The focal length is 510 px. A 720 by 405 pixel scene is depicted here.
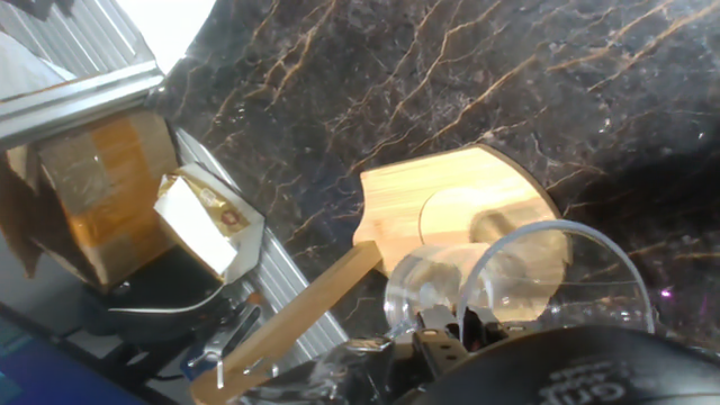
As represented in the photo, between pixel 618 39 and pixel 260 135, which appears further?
pixel 260 135

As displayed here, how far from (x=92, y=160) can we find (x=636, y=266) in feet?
1.680

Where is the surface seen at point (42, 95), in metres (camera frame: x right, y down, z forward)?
(-0.300, -0.102, 0.472)

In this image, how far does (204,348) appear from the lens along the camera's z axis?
0.599 metres

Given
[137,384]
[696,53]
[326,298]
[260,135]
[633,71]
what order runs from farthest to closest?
1. [137,384]
2. [260,135]
3. [326,298]
4. [633,71]
5. [696,53]

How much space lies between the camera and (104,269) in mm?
590

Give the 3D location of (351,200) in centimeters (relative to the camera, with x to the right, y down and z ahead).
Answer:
(-1.5, -0.5, 48.4)

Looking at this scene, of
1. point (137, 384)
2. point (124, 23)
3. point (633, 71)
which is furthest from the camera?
point (137, 384)

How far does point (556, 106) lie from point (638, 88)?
49mm

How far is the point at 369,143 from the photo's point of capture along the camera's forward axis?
0.438 m

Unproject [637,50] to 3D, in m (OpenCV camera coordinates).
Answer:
(0.153, -0.088, 0.290)

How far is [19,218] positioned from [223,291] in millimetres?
229

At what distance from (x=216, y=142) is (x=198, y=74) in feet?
0.245

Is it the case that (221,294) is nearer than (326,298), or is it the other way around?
(326,298)

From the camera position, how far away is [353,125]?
0.439m

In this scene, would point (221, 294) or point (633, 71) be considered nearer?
point (633, 71)

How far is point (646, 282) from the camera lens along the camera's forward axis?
0.352 meters

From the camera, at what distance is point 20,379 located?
1.882 feet

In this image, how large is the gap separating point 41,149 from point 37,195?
0.217ft

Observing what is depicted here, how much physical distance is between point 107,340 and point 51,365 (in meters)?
0.065

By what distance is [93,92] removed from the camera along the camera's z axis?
509 mm

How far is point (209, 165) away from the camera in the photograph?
59.2 cm

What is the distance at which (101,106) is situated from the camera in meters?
0.516
